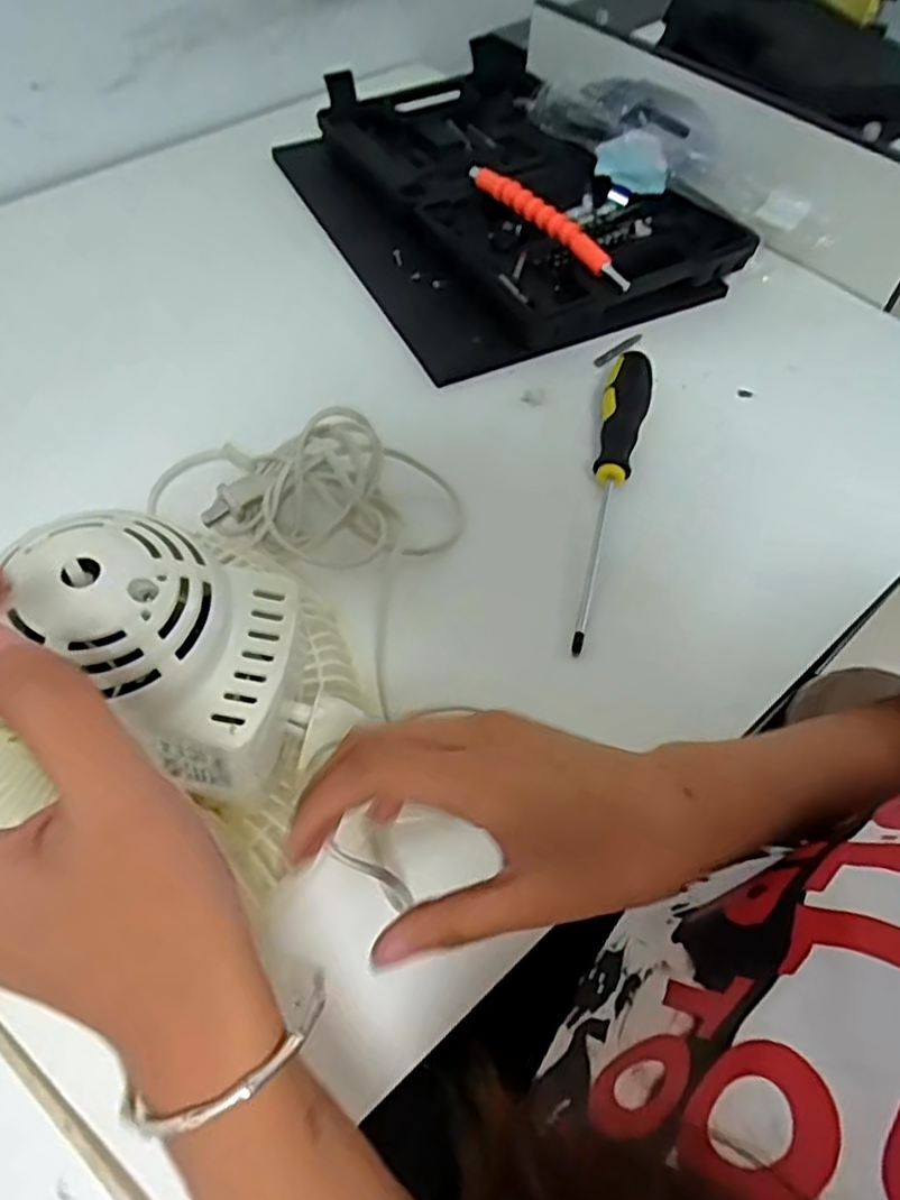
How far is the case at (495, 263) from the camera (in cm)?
62.5
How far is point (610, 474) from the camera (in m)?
0.45
